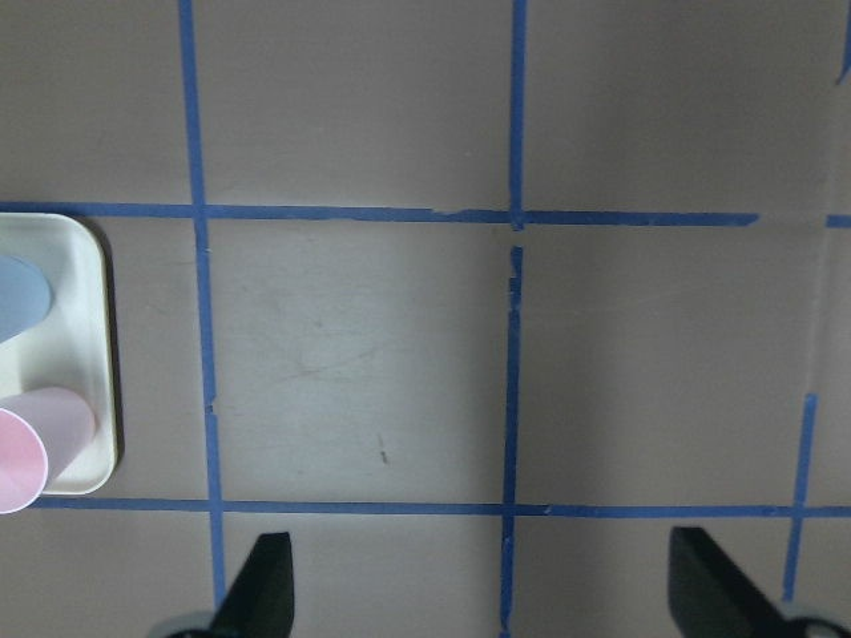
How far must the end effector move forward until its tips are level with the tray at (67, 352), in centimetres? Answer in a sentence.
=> That'd be 32.2 centimetres.
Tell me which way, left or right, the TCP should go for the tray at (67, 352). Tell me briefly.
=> left
